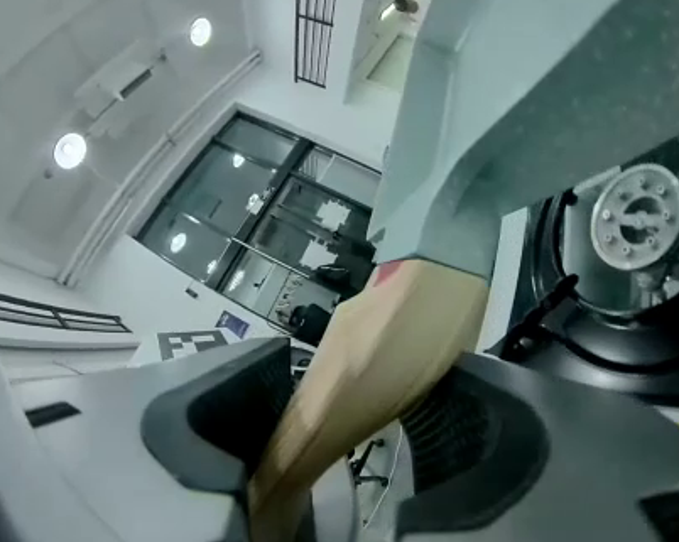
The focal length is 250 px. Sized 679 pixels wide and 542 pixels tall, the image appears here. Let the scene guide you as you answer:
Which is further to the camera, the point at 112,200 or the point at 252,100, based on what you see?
the point at 252,100

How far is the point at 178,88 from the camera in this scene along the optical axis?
406.3 cm

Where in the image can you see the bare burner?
(646, 218)

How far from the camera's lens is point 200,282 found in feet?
13.084

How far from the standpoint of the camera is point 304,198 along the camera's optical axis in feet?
15.785

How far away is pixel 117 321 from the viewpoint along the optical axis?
11.663ft

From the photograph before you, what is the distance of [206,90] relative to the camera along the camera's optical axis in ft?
14.745

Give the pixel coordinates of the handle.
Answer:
[375,370]

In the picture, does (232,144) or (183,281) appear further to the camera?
(232,144)

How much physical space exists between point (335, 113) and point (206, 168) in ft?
10.094

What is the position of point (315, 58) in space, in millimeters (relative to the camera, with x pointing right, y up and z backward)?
(-558, 4471, -4235)

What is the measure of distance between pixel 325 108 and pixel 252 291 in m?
4.162

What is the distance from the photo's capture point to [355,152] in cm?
484.0

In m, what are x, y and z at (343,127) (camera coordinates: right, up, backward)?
(0.082, 3.063, -4.902)

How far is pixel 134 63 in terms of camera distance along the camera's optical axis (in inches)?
100.07

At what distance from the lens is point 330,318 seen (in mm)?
3480

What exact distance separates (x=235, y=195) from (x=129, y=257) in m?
2.321

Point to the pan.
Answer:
(553, 43)

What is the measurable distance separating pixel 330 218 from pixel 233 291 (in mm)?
2187
